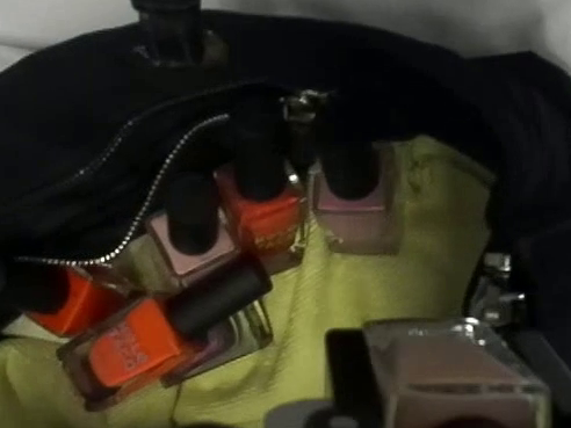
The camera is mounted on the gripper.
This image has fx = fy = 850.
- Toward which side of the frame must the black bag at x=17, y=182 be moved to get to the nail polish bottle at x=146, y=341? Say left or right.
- Right
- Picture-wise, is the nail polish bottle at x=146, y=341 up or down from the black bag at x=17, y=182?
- Down
